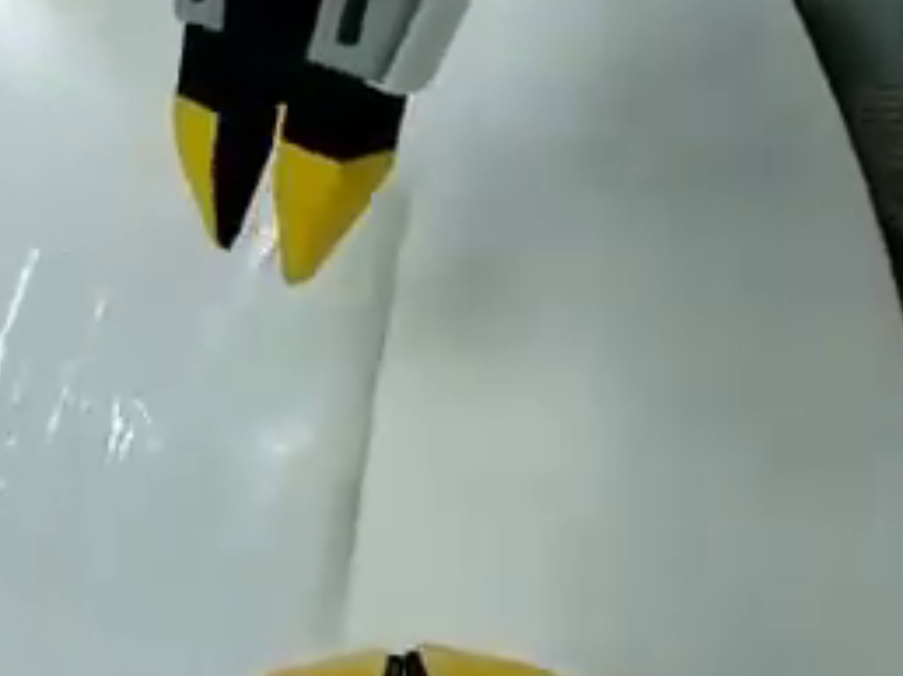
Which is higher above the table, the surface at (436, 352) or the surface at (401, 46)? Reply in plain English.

Of the surface at (436, 352) and the surface at (401, 46), the surface at (401, 46) is higher.

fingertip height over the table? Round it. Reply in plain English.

The tool tip's height over the table is 6cm.

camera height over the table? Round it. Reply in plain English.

The camera is 17cm above the table.

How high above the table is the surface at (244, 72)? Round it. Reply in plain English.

Measured up from the table, the surface at (244, 72) is at 8cm.

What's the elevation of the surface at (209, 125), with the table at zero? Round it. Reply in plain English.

Measured up from the table, the surface at (209, 125) is at 7cm.

